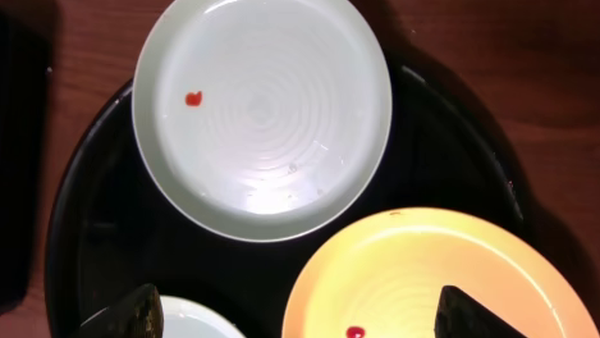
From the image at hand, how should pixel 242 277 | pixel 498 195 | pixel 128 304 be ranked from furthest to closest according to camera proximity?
pixel 242 277 > pixel 498 195 > pixel 128 304

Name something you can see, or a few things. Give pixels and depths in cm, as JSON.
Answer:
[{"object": "yellow plate", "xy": [426, 300], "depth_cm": 27.2}]

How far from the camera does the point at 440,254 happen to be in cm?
26.7

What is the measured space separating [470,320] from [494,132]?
227 mm

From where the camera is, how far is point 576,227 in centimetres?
26.2

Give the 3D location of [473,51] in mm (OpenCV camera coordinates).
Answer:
(118, -80, 283)

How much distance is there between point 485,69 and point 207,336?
10.75 inches

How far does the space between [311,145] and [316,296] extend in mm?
104

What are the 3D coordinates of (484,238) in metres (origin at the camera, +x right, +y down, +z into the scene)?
(0.111, 0.042, 0.251)

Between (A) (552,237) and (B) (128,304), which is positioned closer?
(B) (128,304)

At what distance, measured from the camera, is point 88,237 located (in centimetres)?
34.1

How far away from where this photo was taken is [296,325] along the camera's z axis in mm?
283

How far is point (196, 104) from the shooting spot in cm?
30.9

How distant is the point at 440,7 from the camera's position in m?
0.29

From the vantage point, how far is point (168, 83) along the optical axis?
0.31 meters

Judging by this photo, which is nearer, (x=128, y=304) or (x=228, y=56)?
(x=128, y=304)

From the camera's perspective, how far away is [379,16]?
300 millimetres

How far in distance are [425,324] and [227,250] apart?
0.491 feet
